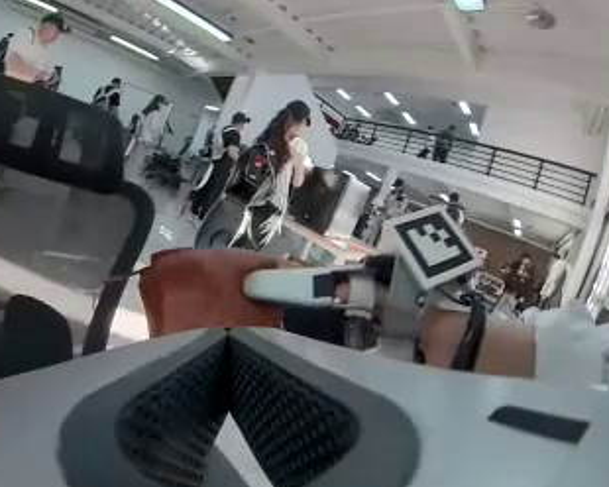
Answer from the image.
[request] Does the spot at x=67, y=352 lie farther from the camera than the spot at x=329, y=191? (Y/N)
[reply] N.
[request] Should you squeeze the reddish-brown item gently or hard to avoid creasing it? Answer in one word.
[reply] Gently
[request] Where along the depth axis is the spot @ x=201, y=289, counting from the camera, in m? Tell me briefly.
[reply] Roughly 0.25 meters.
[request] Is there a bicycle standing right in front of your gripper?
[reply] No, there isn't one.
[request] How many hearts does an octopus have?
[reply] An octopus has three hearts.
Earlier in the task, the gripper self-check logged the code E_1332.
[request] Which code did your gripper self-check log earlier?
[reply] It logged E_1332.
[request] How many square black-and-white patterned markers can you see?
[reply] There is one square black-and-white marker.
